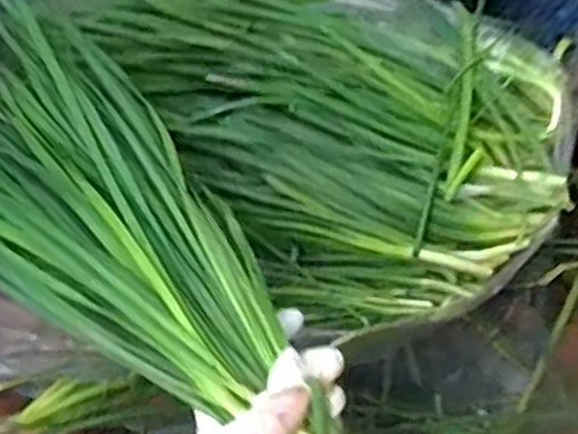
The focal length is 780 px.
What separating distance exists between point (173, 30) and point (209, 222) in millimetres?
278

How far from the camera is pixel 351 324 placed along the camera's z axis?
0.58m

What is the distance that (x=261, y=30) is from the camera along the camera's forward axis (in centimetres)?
65.5

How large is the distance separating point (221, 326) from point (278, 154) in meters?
0.23

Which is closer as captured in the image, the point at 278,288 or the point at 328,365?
the point at 328,365

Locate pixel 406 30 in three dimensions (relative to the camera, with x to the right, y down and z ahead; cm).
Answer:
(9.0, -14.7, 63.6)

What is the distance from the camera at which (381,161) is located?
608 mm

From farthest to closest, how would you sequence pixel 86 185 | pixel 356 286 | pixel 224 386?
pixel 356 286
pixel 86 185
pixel 224 386

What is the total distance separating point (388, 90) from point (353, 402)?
0.29m

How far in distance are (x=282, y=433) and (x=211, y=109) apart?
32.4 cm

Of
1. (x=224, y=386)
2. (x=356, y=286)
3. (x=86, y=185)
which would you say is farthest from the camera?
(x=356, y=286)

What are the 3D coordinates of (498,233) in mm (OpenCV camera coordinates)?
(148, 12, 589)

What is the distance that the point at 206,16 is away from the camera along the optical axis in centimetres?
66.8

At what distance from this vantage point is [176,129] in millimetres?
632

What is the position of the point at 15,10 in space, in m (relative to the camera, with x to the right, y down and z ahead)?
(-0.184, -0.140, 0.512)

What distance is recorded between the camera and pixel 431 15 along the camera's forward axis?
0.64m

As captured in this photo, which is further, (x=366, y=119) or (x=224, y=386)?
(x=366, y=119)

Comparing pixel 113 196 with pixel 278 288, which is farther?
pixel 278 288

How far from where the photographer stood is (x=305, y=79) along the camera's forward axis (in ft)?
2.08

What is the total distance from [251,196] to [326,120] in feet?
0.28

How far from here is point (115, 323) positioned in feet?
1.36

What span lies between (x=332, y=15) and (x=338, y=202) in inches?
6.53

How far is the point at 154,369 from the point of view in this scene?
0.41 metres
